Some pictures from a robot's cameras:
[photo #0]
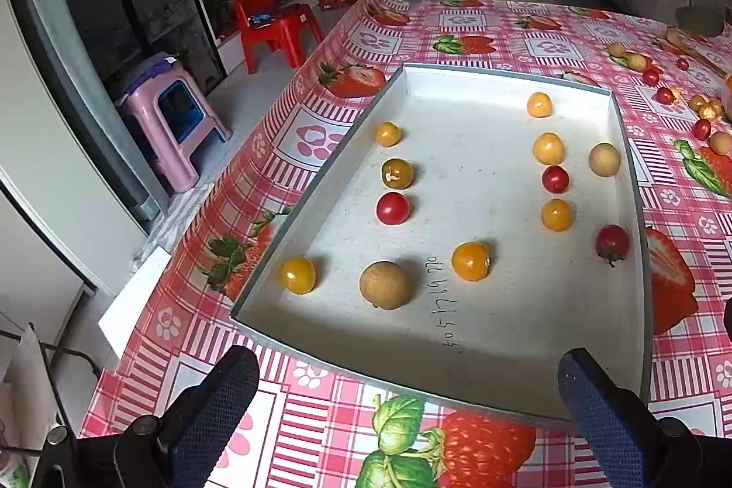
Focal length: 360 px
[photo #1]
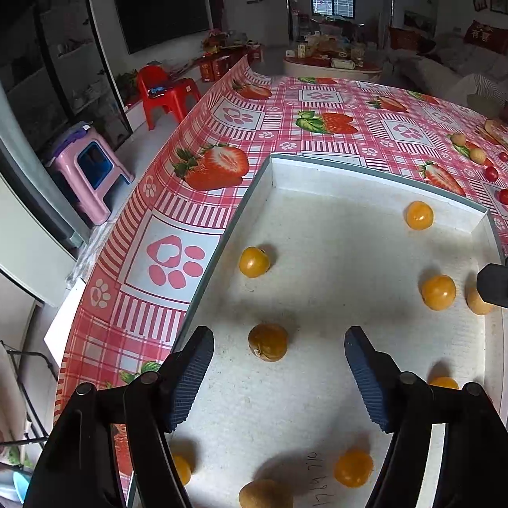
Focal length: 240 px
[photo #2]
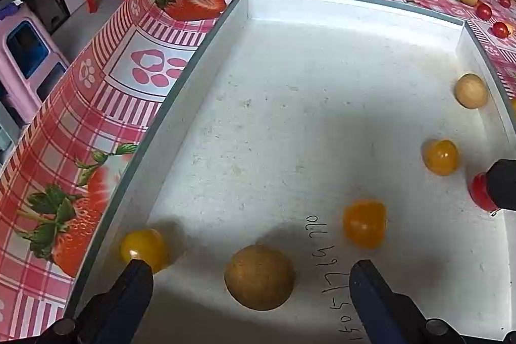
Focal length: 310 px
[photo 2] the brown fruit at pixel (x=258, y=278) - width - 2.8 cm
